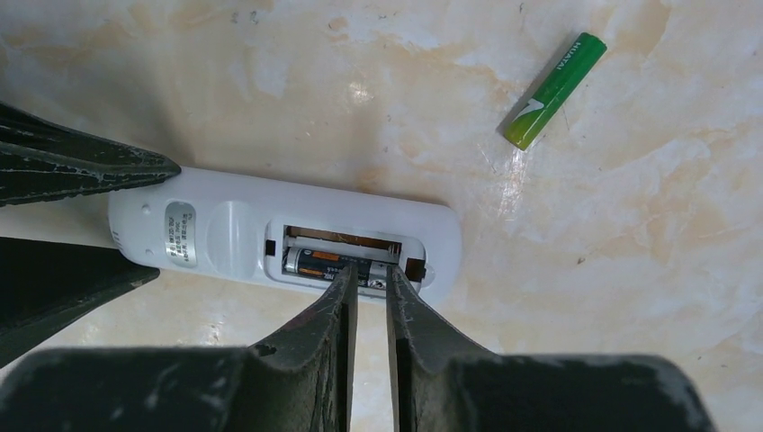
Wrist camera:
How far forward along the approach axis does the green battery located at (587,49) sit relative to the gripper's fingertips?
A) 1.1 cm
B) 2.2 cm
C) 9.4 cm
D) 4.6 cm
D
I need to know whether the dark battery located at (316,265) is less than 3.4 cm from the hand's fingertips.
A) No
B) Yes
B
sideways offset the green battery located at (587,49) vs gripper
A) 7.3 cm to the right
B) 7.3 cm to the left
A
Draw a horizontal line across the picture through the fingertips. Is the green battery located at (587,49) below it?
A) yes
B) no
B
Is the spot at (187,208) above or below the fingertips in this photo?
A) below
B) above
B
